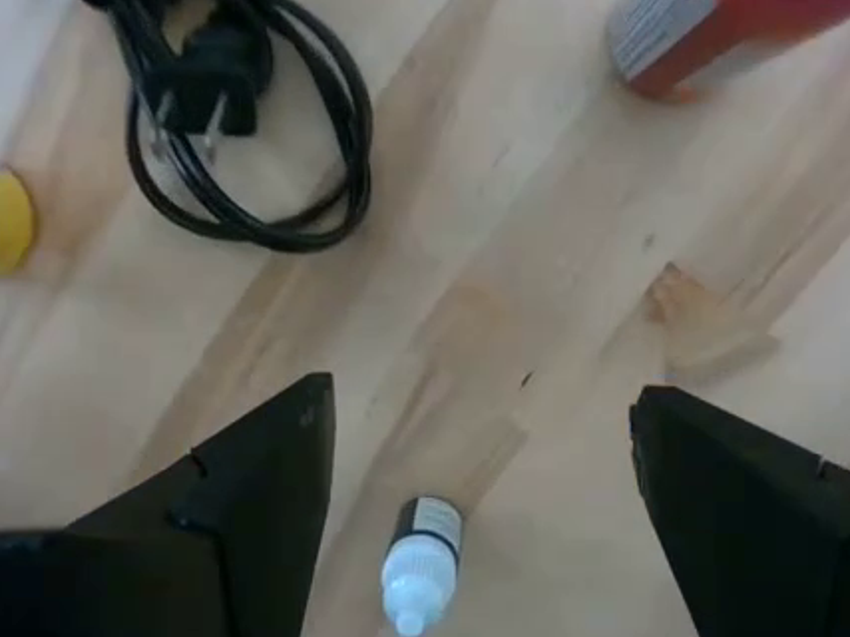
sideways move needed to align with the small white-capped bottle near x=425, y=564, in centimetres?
left 1.2cm
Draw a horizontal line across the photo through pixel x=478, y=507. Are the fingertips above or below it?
above
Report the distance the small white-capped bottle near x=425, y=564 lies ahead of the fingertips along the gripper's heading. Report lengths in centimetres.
3.7cm
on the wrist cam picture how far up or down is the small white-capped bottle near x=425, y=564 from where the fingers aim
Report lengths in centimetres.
down 6.8cm
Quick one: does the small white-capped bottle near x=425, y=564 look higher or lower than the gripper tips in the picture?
lower
